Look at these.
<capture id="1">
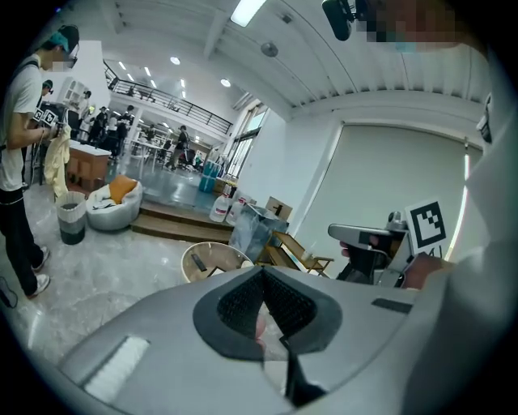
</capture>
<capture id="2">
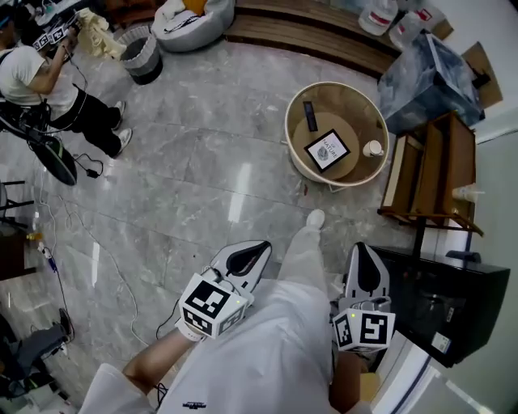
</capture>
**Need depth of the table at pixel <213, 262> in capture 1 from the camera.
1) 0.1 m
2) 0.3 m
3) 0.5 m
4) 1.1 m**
4

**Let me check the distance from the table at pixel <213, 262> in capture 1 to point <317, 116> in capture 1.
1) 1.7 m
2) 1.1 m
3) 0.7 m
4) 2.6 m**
4

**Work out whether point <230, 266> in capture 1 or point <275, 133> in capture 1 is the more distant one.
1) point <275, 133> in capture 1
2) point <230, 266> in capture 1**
1

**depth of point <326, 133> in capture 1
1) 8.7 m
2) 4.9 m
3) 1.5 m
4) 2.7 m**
3

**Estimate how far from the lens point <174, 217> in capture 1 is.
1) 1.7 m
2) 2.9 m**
1

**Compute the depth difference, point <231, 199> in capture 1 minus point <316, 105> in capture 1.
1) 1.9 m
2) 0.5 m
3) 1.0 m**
3

